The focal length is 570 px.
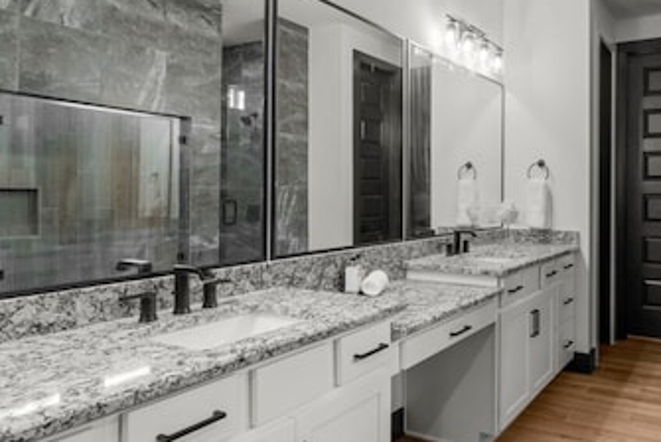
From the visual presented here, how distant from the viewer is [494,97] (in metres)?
3.84

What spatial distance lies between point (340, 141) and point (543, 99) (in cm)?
196

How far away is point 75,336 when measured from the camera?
1.63 metres

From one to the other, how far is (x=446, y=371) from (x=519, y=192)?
65.3 inches

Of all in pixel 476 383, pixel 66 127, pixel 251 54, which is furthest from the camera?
pixel 476 383

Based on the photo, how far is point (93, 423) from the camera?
1168mm

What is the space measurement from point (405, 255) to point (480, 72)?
4.74 feet

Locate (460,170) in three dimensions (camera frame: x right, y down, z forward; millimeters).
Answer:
(832, -320, 3484)

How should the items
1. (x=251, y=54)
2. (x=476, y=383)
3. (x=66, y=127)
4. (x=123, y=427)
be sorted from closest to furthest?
(x=123, y=427) < (x=66, y=127) < (x=251, y=54) < (x=476, y=383)

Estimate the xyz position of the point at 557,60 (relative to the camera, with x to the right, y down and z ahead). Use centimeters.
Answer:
(161, -114, 374)

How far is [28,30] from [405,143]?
73.0 inches

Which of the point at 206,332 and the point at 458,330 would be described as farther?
the point at 458,330

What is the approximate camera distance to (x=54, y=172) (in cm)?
169

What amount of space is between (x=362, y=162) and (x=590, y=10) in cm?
225

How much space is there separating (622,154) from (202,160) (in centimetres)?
373

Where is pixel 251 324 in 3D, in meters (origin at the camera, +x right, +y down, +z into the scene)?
(-0.23, 0.32, 1.91)

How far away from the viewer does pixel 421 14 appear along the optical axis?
10.1 ft

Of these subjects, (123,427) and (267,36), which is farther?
(267,36)

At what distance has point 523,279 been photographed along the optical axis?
298 cm

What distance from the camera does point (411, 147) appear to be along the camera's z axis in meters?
3.08

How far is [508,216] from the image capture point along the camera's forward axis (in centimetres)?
383

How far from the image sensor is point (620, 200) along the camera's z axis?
4448 millimetres

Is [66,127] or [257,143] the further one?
[257,143]
